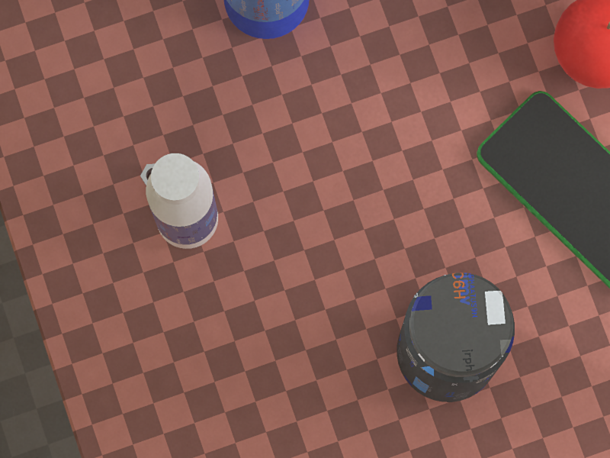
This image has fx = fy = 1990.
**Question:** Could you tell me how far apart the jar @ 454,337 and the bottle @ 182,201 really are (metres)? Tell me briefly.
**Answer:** Straight-line distance, the jar @ 454,337 to the bottle @ 182,201: 0.19 m.

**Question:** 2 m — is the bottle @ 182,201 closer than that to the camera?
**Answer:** Yes.

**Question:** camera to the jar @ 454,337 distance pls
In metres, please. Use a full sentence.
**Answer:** The estimated depth of the jar @ 454,337 from the camera is 1.21 m.

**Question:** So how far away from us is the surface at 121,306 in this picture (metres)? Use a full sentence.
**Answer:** Looking through the camera, the surface at 121,306 is about 1.35 m away.

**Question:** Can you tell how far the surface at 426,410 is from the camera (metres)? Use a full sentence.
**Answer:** The image puts the surface at 426,410 at a depth of 1.34 m.

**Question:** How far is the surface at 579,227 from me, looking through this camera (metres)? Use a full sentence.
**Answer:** The camera is separated from the surface at 579,227 by 1.35 m.

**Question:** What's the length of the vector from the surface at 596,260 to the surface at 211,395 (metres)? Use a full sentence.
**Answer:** The real-world distance between the surface at 596,260 and the surface at 211,395 is approximately 0.28 m.

